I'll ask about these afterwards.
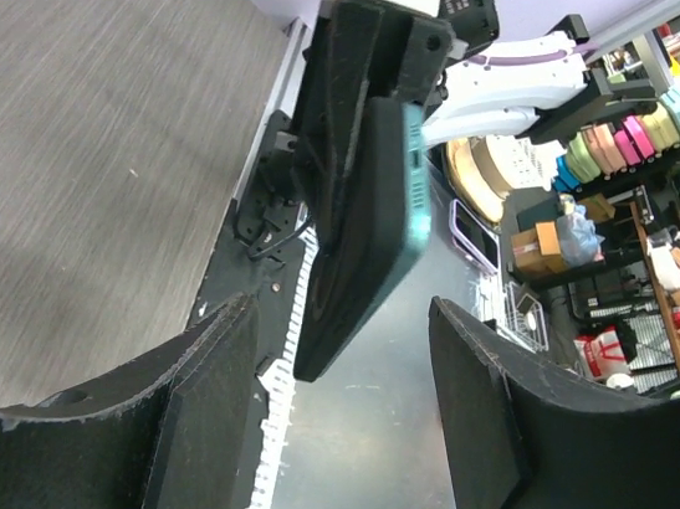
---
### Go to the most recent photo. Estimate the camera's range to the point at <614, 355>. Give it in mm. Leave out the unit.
3481

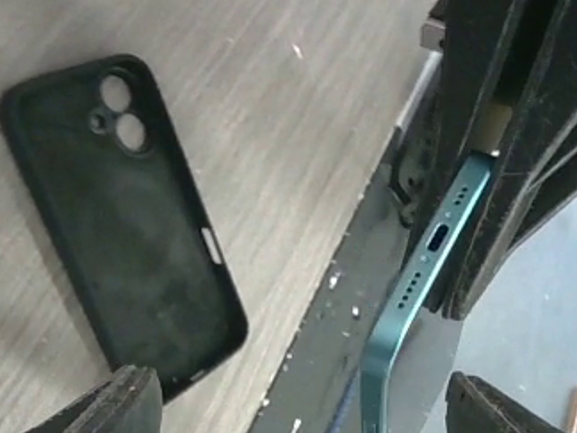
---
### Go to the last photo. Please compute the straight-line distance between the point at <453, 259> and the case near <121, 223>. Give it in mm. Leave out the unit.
181

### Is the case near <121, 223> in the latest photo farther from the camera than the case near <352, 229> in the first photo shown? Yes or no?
yes

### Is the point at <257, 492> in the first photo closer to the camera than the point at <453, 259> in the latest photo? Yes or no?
no

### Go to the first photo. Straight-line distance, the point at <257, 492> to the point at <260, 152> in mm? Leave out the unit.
350

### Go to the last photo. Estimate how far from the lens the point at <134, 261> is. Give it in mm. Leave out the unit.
321

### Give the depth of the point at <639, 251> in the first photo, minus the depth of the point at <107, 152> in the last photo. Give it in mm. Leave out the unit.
2826

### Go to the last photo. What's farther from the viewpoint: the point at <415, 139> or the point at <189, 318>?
point at <415, 139>

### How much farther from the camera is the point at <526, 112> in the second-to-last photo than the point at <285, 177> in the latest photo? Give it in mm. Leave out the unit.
90

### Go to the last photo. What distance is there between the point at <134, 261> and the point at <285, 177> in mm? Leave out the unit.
118

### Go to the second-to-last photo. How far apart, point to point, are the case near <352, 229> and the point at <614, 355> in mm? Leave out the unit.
3924

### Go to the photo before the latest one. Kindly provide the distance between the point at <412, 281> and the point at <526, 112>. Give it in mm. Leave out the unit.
302

